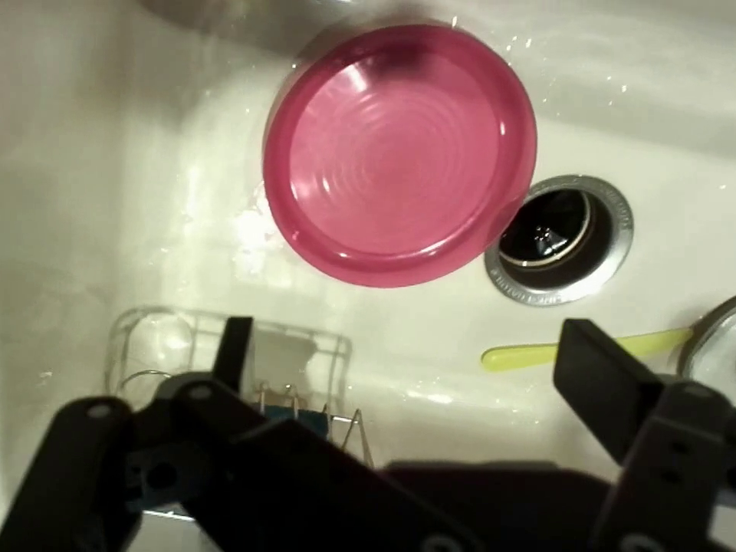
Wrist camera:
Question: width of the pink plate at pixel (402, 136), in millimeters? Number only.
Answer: 187

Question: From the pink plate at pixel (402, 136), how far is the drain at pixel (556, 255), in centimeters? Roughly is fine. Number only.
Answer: 17

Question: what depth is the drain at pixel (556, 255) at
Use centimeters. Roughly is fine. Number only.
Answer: 46

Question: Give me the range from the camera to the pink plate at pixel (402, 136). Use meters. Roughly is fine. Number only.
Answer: 0.39

